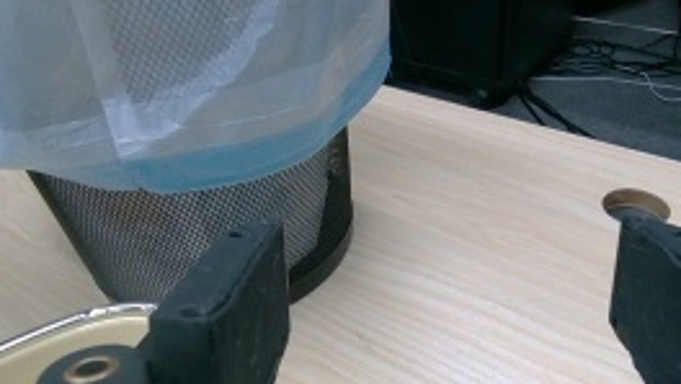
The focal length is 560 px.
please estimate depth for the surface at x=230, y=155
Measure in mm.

280 mm

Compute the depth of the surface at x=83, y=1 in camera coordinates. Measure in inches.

9.0 in

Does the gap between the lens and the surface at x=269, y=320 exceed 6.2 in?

nope

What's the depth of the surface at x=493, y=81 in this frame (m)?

1.858 m

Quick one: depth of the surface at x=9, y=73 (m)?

0.237 m

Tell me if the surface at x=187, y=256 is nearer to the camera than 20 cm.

nope

